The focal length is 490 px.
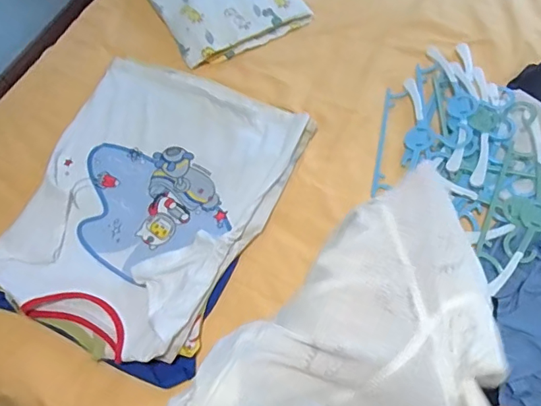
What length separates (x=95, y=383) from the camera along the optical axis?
76.3 cm

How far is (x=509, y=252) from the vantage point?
2.513ft

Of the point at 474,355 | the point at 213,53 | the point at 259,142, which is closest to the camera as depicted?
the point at 474,355

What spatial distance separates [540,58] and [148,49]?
827 millimetres

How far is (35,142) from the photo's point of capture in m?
1.000

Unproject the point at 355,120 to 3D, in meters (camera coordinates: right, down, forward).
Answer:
(0.164, -0.158, 0.924)

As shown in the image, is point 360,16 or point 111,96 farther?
point 360,16

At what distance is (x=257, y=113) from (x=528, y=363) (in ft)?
1.984

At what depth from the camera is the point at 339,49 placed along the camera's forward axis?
1008 millimetres

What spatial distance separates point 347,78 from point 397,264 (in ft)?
2.394

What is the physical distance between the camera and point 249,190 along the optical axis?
851 mm

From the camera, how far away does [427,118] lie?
0.899 m

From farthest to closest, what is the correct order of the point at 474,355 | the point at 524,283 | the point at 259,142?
the point at 259,142 > the point at 524,283 > the point at 474,355

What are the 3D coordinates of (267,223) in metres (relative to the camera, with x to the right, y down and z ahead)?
(-0.005, 0.034, 0.845)

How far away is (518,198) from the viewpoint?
80.1cm

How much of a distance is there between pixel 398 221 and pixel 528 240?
0.557m

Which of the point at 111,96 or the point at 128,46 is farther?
the point at 128,46

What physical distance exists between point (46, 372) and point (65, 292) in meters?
0.121

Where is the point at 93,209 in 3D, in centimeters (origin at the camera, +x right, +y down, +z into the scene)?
(-30.9, 1.0, 86.9)

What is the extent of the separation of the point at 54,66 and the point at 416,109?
75.5 cm

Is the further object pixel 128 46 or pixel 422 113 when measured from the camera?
pixel 128 46

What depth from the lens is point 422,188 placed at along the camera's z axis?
33.4 centimetres

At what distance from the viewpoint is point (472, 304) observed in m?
0.306
